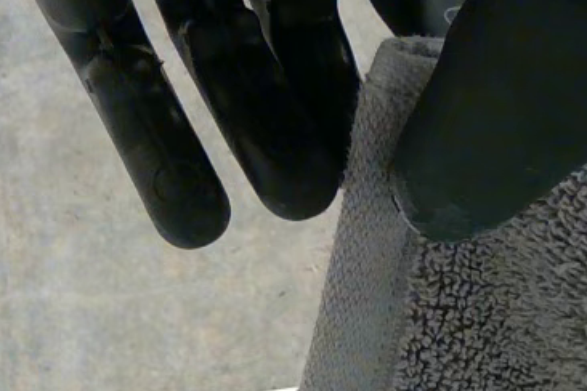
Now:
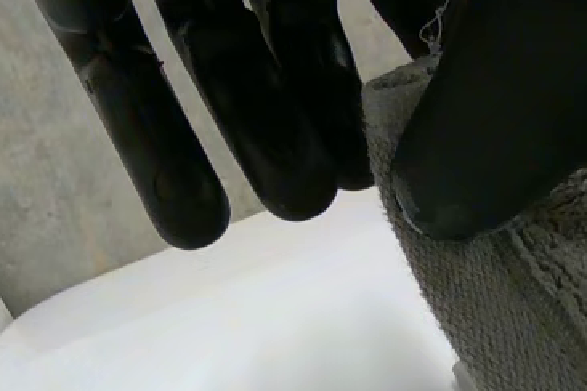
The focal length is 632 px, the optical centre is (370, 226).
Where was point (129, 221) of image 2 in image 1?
[59, 387]
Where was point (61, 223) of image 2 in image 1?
[0, 375]
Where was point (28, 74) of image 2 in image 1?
[17, 247]
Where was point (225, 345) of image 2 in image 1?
out of view
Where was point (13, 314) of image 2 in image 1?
out of view
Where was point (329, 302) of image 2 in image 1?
out of view
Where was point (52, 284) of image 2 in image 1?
out of view
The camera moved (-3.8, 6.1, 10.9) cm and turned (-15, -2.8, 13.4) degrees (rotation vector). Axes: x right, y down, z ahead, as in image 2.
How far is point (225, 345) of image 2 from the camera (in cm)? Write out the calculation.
Same point in image 1: out of view, so can't triangulate
Estimated depth ≈ 34.2 cm
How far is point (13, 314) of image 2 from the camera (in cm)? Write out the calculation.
Same point in image 1: out of view, so can't triangulate
Estimated depth ≈ 56.7 cm
